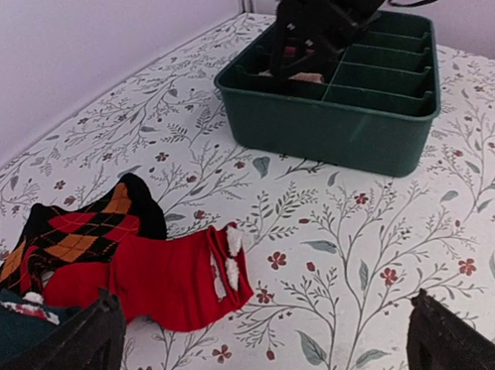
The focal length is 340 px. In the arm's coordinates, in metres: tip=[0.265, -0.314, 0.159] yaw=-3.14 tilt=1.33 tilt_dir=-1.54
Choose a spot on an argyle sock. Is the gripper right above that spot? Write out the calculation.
Argyle sock: at (161, 281)
Going straight down, the gripper lands: below the picture
Error right in the picture ≈ -0.098 m
Error up in the picture ≈ 0.087 m
Picture right, in the arm's axes = (cos(yaw), sin(yaw)) = (cos(-3.14), sin(-3.14)) = (-1.000, -0.002)
Picture up, in the arm's axes = (-sin(yaw), cos(yaw)) = (0.002, -1.000)
Move = error right · picture right + error up · picture up = -0.098 · (-1.000, -0.002) + 0.087 · (0.002, -1.000) = (0.098, -0.087) m
Goal = tip + move = (0.265, -0.314) + (0.098, -0.087) = (0.363, -0.401) m
Distance to move = √(0.098² + (-0.087)²) = 0.131 m
Lined up (within 0.02 m)? 0.131 ≥ 0.02, so no
